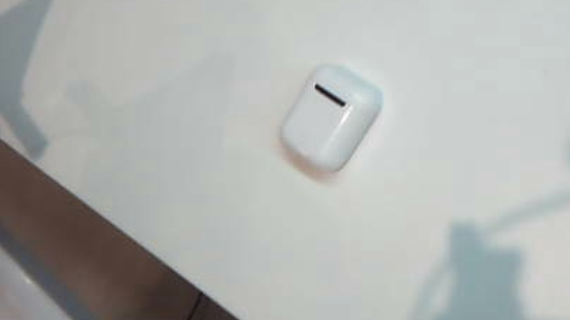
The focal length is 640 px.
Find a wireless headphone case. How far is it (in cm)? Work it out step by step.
Location: (329, 113)
Edges: (303, 160), (357, 75)
Size in pixels = √((357 − 303)² + (160 − 75)²) = 101 px
True size ≈ 5.5 cm
Distance = focal length × true size / size in pixels = 640 × 5.5 / 101 = 34.9 cm
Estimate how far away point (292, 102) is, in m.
0.385
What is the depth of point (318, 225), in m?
0.365
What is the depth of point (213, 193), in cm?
39.8
